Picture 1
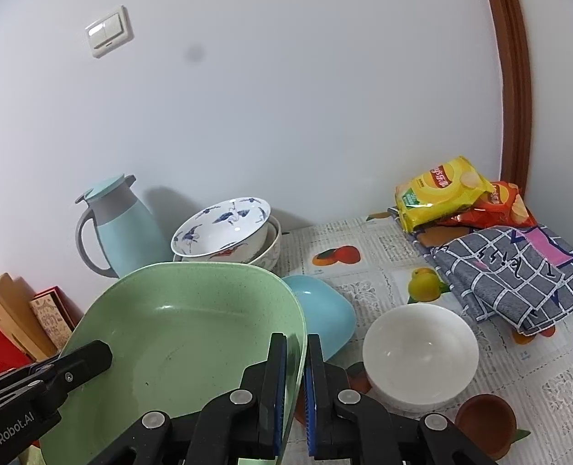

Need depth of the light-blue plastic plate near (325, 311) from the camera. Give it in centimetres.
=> 36.2 centimeters
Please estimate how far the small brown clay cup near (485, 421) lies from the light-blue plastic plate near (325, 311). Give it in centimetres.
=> 24.7 centimeters
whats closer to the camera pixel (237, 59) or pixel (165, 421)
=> Pixel (165, 421)
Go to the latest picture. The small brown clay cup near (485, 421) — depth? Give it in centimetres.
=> 17.8 centimeters
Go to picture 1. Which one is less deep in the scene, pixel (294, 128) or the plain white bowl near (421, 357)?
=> The plain white bowl near (421, 357)
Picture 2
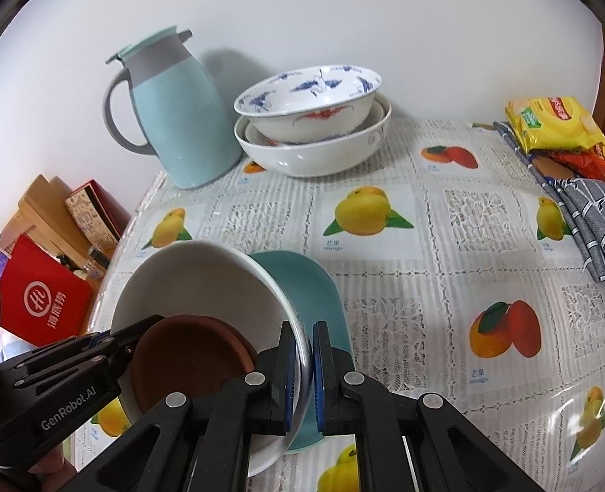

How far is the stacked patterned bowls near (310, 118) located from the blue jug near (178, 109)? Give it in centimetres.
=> 17.4 centimeters
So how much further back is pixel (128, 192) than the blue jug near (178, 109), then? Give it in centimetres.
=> 28.0 centimeters
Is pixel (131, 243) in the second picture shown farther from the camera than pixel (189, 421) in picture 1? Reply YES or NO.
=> YES
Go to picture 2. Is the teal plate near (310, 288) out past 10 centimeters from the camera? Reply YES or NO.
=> YES
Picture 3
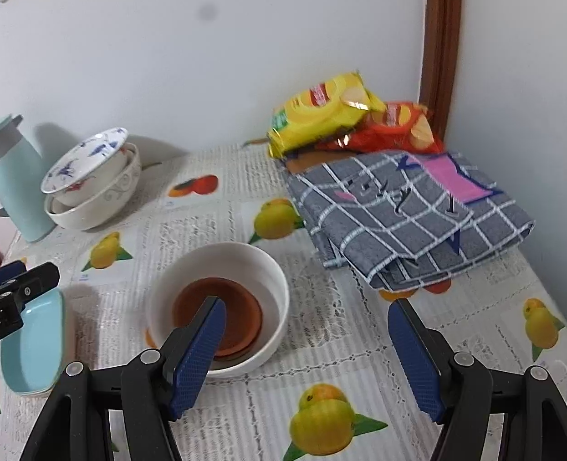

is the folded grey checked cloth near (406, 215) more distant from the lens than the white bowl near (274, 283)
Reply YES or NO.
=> YES
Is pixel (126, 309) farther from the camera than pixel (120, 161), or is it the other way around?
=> Pixel (120, 161)
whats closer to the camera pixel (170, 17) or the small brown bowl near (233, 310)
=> The small brown bowl near (233, 310)
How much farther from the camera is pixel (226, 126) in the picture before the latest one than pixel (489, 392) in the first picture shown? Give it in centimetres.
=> 11.3 centimeters
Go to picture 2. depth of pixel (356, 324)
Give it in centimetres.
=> 19.0 centimeters
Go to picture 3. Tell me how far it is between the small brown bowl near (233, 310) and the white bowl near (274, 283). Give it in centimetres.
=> 4.1 centimeters
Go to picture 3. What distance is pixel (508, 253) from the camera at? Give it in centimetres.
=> 26.1 centimeters
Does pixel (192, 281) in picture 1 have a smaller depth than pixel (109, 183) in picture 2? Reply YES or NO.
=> YES
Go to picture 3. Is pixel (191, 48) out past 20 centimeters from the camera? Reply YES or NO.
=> YES
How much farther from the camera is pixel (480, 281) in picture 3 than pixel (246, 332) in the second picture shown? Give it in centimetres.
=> 11.3 centimeters
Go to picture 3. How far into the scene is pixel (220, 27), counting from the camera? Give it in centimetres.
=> 37.6 centimeters
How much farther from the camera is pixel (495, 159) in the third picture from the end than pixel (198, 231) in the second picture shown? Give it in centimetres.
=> 25.1 centimeters
